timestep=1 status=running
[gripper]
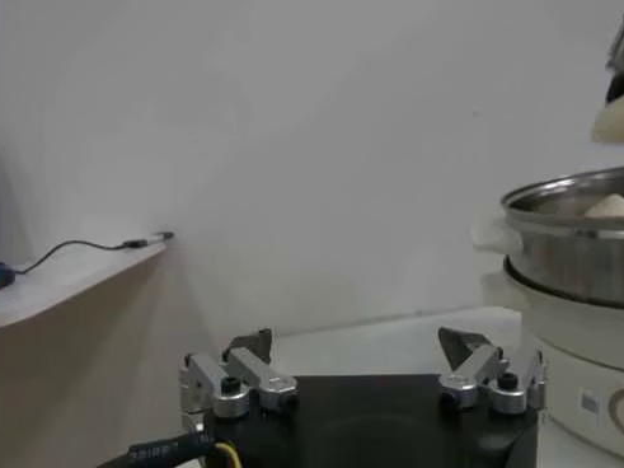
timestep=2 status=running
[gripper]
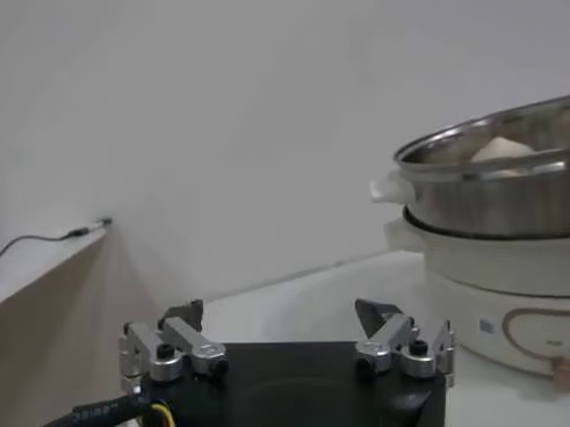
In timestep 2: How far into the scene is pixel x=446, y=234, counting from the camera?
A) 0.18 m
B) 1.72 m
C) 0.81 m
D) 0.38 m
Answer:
D) 0.38 m
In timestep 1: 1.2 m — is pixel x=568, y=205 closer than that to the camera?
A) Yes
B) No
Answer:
A) Yes
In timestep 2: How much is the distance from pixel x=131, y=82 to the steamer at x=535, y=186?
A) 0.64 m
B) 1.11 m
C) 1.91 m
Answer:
A) 0.64 m
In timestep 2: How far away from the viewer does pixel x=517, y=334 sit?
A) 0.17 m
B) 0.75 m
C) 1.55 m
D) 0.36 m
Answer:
D) 0.36 m
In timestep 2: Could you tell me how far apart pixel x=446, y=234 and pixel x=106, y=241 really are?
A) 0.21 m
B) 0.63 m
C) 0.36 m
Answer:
B) 0.63 m
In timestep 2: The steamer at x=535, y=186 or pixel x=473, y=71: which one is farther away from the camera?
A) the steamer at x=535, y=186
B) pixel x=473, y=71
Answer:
B) pixel x=473, y=71
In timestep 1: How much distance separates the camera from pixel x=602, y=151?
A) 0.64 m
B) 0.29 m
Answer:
A) 0.64 m
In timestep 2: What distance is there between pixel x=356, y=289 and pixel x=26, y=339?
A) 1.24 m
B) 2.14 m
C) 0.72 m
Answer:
C) 0.72 m
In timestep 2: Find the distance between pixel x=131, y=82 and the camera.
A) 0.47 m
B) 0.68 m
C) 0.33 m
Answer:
B) 0.68 m
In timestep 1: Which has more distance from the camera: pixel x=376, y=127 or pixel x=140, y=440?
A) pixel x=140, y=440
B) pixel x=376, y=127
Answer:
A) pixel x=140, y=440
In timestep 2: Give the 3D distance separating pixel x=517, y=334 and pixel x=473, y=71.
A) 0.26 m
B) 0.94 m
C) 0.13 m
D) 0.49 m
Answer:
D) 0.49 m
